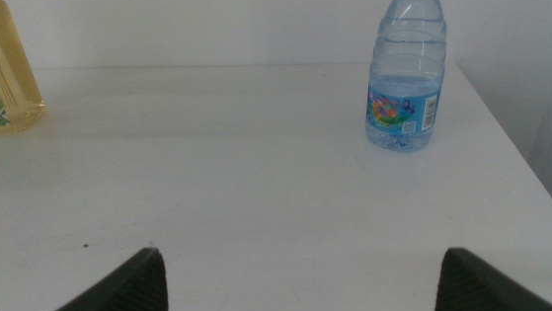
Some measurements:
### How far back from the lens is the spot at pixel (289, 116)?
50.2 cm

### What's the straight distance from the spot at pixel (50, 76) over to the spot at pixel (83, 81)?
5.1 cm

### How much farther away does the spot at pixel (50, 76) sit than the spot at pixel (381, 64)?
19.7 cm

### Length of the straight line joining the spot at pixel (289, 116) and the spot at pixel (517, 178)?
23.4 cm

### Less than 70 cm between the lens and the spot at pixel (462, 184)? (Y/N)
Y

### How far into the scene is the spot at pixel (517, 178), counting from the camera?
39.6 cm

